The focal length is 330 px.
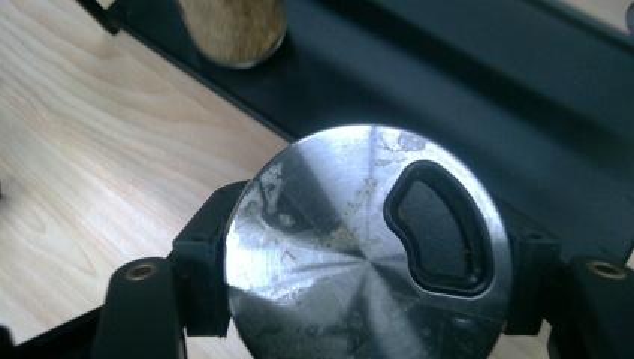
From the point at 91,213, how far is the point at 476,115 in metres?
0.289

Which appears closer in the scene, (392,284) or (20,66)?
(392,284)

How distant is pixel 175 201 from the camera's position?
0.237m

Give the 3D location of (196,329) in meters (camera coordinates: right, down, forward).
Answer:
(-0.027, 0.033, 0.072)

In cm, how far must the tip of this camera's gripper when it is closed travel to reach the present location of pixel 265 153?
14.3

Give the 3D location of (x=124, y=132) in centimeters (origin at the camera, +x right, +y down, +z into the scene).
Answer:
(-14.7, -3.8, 24.9)

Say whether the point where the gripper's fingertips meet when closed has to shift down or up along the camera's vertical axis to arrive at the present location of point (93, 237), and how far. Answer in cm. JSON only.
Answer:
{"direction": "down", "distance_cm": 3.2}

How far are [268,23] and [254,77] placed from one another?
0.131ft

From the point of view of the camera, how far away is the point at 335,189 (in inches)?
2.70

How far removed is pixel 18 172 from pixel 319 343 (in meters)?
0.289

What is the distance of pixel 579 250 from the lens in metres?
0.213

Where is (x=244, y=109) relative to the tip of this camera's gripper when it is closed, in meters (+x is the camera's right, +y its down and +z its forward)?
(-0.062, -0.061, 0.128)

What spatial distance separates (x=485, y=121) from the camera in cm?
23.4

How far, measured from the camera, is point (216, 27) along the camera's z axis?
0.206 metres

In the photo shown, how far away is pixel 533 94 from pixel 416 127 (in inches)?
3.62

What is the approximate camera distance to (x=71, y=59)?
262 millimetres

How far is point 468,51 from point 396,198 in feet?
0.746

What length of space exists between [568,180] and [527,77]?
0.081m

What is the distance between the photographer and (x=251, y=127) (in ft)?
0.815

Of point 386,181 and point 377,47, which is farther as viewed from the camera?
point 377,47

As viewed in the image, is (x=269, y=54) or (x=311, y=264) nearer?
(x=311, y=264)

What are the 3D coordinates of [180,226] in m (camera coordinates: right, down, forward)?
(-0.097, 0.033, 0.233)

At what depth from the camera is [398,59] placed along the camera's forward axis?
24.5 centimetres

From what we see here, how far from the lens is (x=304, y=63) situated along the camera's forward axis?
0.800ft

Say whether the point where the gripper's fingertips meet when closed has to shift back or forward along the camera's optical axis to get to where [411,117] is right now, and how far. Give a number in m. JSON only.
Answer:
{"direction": "forward", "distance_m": 0.122}
